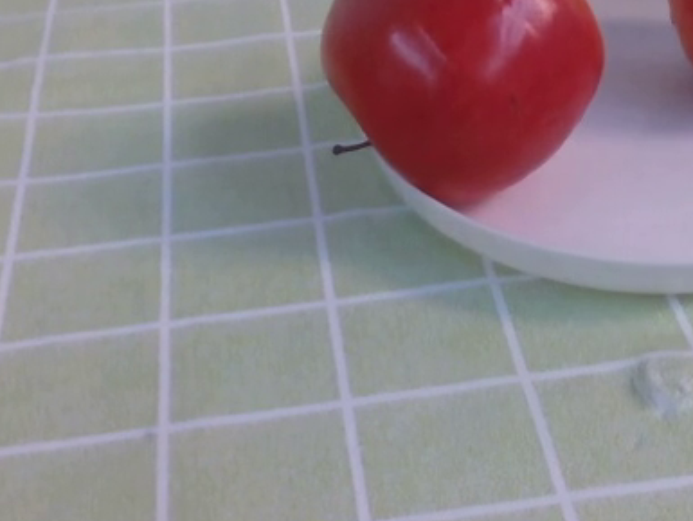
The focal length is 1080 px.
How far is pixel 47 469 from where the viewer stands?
11.07 inches

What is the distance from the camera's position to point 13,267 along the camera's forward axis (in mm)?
345

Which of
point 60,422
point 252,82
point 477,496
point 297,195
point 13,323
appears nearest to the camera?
point 477,496

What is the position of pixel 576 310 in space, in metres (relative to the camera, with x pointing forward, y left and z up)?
(0.309, -0.066, -0.014)

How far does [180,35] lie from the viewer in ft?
1.477

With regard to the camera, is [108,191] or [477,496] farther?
[108,191]

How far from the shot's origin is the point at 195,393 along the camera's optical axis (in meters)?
0.297

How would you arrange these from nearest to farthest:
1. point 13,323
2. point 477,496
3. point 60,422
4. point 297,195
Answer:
point 477,496
point 60,422
point 13,323
point 297,195

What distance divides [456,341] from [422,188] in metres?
0.051

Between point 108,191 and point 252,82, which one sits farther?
point 252,82

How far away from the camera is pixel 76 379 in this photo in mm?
305

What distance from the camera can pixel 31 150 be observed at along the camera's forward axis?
39.4cm

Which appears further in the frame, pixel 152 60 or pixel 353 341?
pixel 152 60

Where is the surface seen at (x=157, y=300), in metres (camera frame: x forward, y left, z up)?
(0.328, 0.057, -0.012)

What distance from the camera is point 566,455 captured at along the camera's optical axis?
270 millimetres

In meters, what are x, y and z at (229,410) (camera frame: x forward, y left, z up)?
(0.291, 0.031, -0.040)

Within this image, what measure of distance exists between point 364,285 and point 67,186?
0.117m

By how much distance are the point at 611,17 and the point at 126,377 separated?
0.787 ft

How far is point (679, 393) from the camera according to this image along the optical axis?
282mm

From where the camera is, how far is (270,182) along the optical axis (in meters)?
0.368

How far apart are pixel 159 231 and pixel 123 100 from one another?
85 mm

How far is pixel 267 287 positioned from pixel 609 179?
117 mm

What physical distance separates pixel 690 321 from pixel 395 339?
0.083 metres
